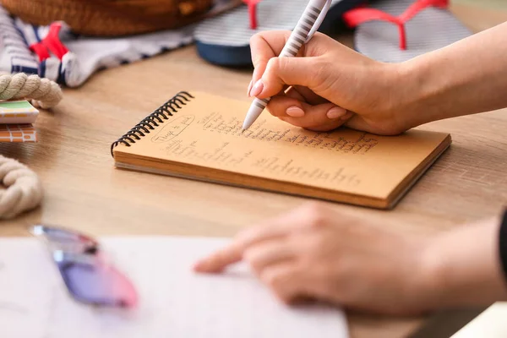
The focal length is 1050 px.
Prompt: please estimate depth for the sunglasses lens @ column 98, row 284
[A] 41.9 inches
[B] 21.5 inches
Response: B

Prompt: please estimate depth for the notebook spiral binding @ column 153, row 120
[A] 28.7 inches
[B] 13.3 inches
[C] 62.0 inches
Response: A

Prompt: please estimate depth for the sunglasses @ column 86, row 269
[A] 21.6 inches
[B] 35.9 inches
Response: A

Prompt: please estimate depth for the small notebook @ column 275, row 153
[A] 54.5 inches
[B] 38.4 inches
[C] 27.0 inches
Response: C

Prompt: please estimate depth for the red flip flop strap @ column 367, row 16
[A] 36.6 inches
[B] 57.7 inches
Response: A

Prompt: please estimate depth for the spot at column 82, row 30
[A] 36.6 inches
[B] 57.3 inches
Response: A

